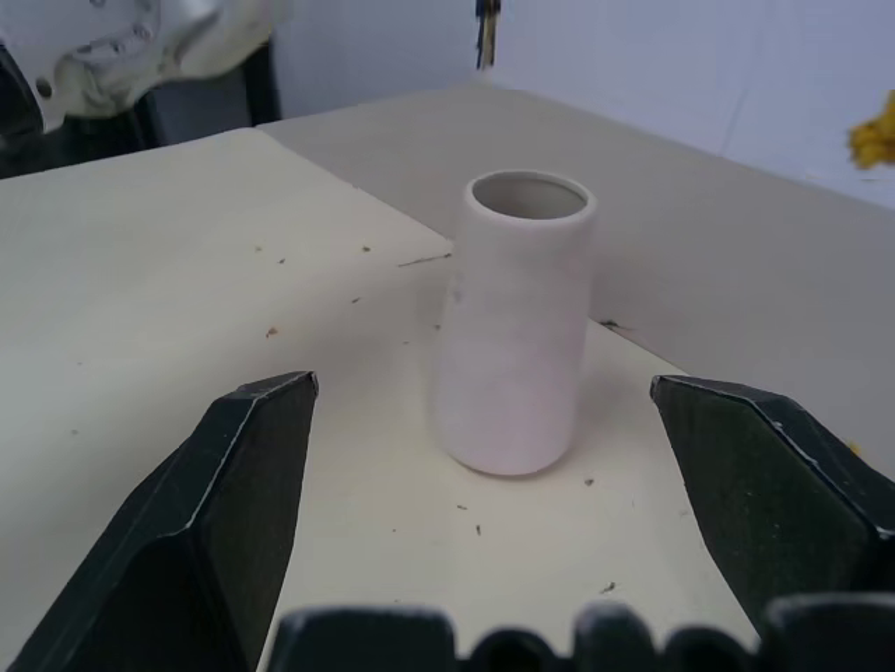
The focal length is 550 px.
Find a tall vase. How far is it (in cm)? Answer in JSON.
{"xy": [513, 322], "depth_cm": 23.4}
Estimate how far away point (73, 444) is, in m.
0.293
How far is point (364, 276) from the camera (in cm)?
43.2
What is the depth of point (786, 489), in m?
0.068
